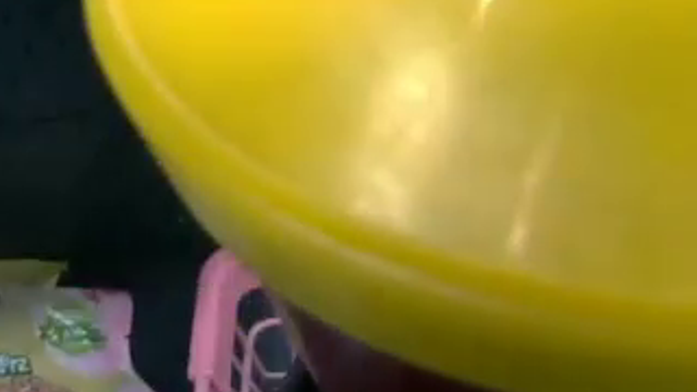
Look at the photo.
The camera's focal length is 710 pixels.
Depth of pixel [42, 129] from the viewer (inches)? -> Its depth is about 22.7 in.
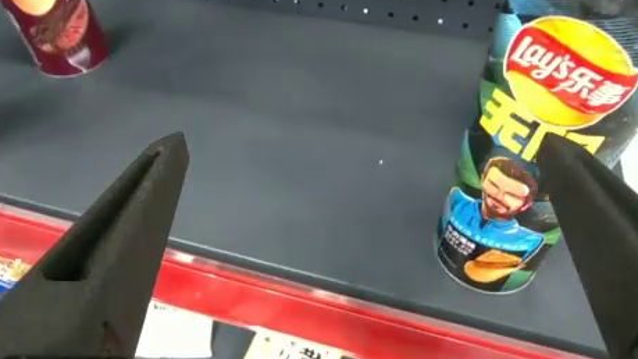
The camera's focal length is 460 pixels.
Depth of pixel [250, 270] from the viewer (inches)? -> Its depth is about 11.2 in.
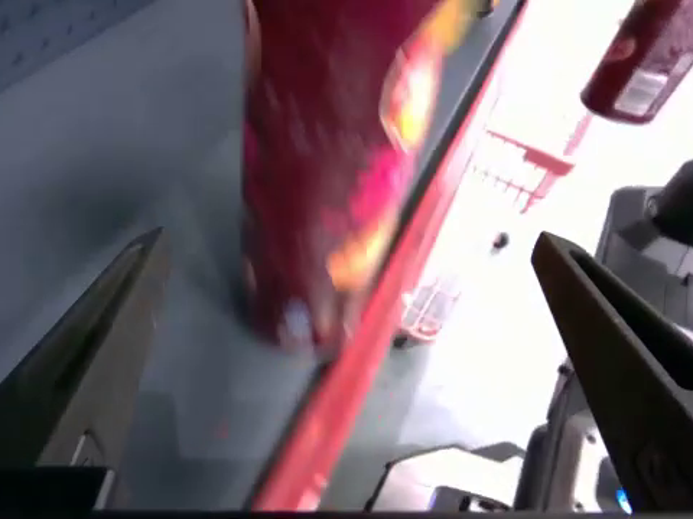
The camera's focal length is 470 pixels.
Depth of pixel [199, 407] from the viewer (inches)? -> Its depth is about 8.7 in.
